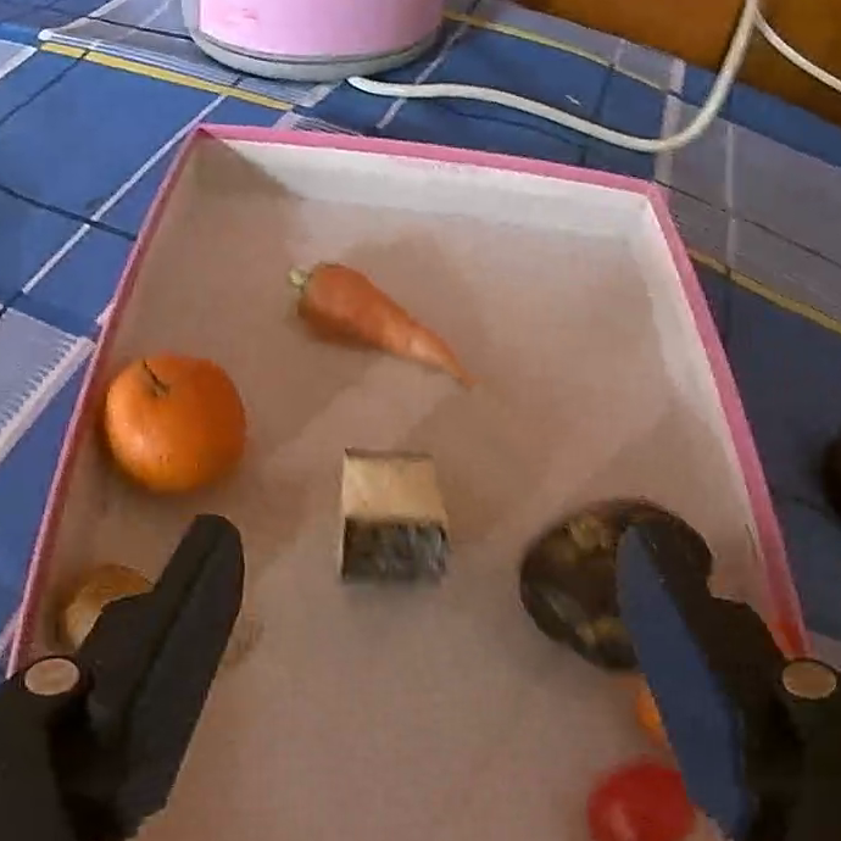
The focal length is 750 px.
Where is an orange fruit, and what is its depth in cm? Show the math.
Location: (172, 413)
Edge pixels: (174, 355), (174, 493)
Span in the image = 493 - 355 = 138 px
Real span ≈ 3.5 cm
Depth = focal length * real span / span in the image = 750 * 3.5 / 138 = 19.0 cm
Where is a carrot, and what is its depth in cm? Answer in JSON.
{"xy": [341, 302], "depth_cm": 23.4}
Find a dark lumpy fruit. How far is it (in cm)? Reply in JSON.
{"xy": [571, 600], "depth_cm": 16.4}
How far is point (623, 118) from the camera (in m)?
0.383
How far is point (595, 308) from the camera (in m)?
0.272
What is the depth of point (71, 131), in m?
0.308
